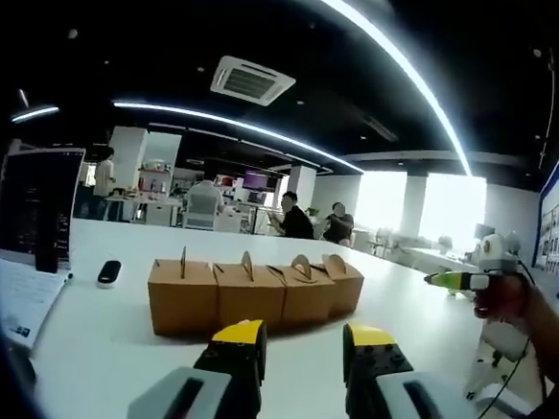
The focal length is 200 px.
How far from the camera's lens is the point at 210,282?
0.242m

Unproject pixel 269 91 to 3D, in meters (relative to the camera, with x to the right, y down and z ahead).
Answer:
(-0.164, -1.595, 2.382)

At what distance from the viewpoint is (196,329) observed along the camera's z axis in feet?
0.749

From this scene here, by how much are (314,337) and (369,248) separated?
4.620m

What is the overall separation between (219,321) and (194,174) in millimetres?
5673

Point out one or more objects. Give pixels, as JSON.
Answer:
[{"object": "laptop", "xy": [37, 211]}, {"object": "white stand", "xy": [500, 345]}, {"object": "white table", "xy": [122, 350]}]

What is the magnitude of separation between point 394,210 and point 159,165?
17.504ft

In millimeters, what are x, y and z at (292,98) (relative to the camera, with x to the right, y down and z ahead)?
(173, -1807, 2899)

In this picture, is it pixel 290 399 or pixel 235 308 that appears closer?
pixel 290 399

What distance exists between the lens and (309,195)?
5844 millimetres

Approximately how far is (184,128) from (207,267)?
5.137 metres

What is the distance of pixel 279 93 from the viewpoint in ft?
7.881

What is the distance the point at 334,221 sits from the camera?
12.283 feet

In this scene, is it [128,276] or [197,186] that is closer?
[128,276]

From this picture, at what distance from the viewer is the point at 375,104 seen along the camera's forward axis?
2.548m

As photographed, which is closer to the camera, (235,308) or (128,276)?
(235,308)

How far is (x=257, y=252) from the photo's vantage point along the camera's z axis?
0.782 m

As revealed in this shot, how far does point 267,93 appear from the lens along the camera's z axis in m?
2.430
